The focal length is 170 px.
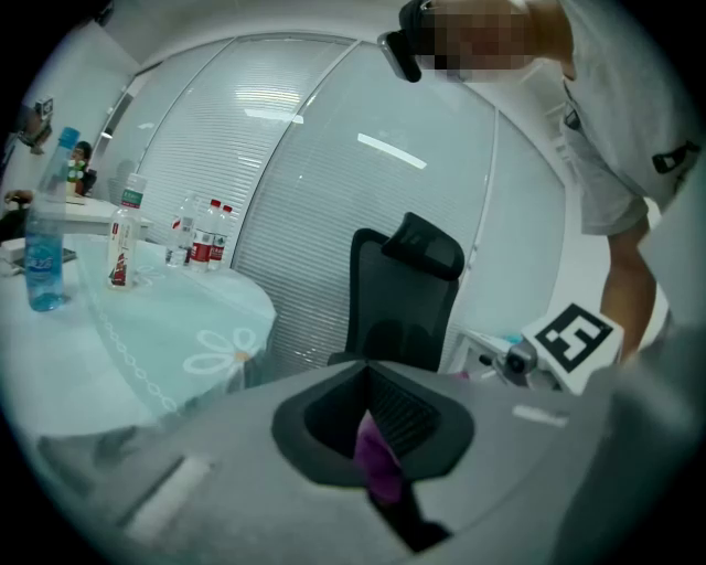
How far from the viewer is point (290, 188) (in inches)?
24.66

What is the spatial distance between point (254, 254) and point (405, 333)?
689 mm

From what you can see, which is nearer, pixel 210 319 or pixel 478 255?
pixel 210 319

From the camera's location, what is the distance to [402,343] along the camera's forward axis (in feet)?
1.805

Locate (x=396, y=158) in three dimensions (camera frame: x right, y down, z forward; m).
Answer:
(0.190, -0.566, 0.645)

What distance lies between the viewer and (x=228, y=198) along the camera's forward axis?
0.577m

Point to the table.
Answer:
[167,331]

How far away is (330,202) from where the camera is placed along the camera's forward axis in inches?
25.66

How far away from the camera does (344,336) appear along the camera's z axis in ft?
2.402

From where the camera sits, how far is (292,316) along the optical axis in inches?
27.50

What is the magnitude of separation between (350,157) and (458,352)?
43.68 inches

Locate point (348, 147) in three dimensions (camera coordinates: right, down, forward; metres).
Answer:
(-0.031, -0.600, 0.620)

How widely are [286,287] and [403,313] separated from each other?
1.593ft

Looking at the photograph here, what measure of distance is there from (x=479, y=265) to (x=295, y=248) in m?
0.922

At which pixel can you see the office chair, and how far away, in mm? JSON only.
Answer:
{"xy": [399, 292], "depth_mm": 554}

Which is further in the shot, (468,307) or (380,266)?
(468,307)

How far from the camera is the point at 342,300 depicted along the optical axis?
711mm

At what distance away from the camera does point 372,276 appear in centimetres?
51.8

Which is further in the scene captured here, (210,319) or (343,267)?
(343,267)

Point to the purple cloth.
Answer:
(380, 457)
